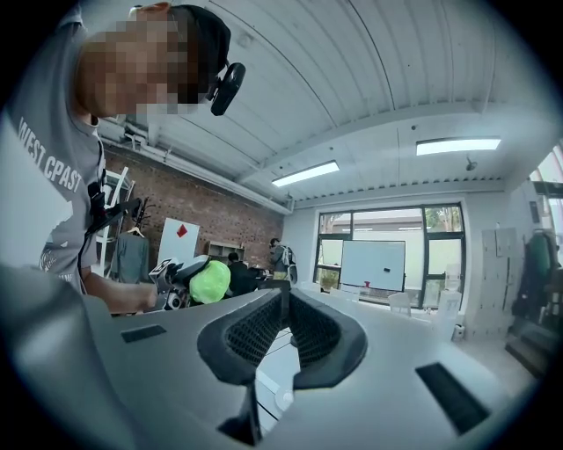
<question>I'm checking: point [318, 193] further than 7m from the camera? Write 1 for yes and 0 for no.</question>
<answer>0</answer>
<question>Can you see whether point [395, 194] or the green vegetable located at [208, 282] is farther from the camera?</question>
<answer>Point [395, 194].</answer>
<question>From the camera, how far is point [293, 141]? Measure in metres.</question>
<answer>Roughly 1.749m.</answer>
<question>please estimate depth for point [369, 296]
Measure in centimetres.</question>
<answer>Roughly 250.0cm.</answer>
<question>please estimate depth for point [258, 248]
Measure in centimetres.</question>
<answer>Roughly 354.6cm.</answer>
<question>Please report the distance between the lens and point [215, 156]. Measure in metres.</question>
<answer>Roughly 2.249m.</answer>
